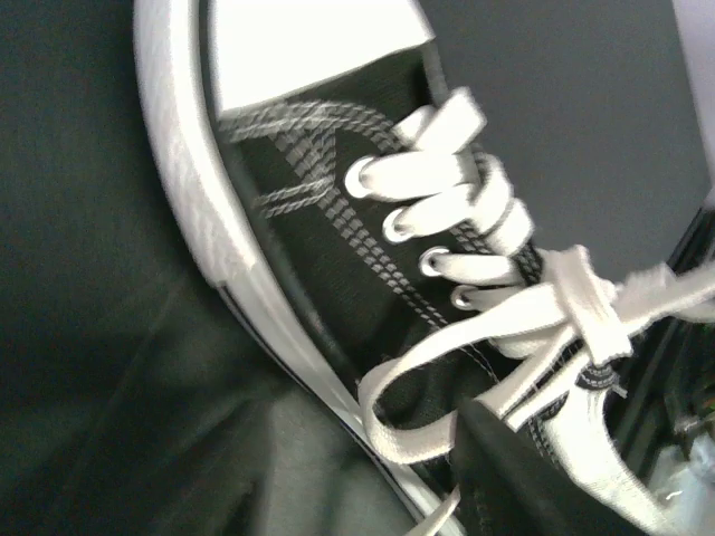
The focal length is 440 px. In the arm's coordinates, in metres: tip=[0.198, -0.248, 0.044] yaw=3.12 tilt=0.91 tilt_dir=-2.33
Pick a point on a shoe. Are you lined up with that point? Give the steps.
Shoe: pixel (336, 200)
Going straight down, the gripper lands at: (271, 406)
Gap right in the image ≈ -0.005 m, after correcting for the viewing angle (in raw pixels, the point is right of the landing spot)
Gap up in the image ≈ 0.051 m
Image right, in the arm's axes = (cos(yaw), sin(yaw)) = (cos(3.12), sin(3.12)) = (-1.000, 0.022)
Image up, in the arm's axes = (-sin(yaw), cos(yaw)) = (-0.022, -1.000)
Move = gap right × image right + gap up × image up = -0.005 × (-1.000, 0.022) + 0.051 × (-0.022, -1.000) = (0.004, -0.051) m
Goal = tip + move = (0.198, -0.248) + (0.004, -0.051) = (0.202, -0.299) m
Length of the move = √(0.004² + (-0.051)²) = 0.051 m
Lined up (within 0.02 m)? 0.051 ≥ 0.02, so no
